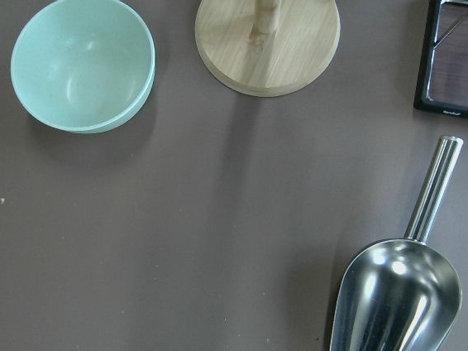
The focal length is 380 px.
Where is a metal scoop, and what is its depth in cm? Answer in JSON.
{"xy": [400, 293], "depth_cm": 33.5}
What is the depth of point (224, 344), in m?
0.36
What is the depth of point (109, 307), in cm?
36.9
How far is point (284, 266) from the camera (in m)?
0.37
